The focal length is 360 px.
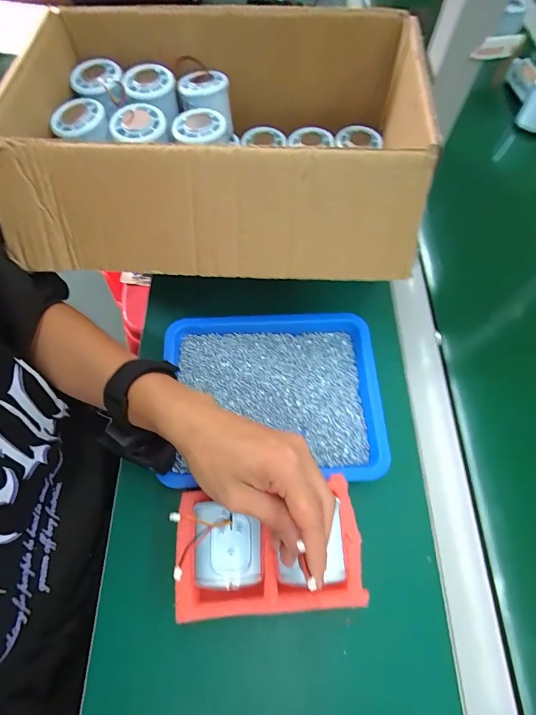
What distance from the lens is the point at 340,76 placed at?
1.691 feet

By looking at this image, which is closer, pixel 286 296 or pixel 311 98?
pixel 286 296

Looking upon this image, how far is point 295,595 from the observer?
27.7 cm

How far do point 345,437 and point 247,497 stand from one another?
0.157 metres

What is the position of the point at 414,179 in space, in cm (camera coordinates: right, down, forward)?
(11.9, -14.5, 29.3)

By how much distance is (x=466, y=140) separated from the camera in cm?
84.4

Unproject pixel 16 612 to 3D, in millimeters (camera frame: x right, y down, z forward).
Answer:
(-176, 178, 250)

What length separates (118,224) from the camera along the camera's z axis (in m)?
0.311

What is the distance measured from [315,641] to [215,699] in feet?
0.307

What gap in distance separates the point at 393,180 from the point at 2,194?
12.94 inches

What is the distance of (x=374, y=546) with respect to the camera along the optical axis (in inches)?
14.13

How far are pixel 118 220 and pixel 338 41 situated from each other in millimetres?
367

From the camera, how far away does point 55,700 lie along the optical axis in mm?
351

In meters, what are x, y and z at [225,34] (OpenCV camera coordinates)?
(-0.059, -0.443, 0.492)

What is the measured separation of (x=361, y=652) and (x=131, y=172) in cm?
45.7

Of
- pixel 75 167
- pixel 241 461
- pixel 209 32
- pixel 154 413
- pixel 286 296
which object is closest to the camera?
pixel 241 461

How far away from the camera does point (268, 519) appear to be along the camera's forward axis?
229mm

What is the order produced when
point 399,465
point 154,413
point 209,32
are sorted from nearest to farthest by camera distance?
point 154,413
point 399,465
point 209,32

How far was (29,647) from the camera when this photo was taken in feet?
1.011

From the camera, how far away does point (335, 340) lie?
402mm

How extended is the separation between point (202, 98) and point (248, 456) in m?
0.396

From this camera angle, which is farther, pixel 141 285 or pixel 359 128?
pixel 141 285

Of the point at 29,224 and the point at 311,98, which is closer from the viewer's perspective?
the point at 29,224
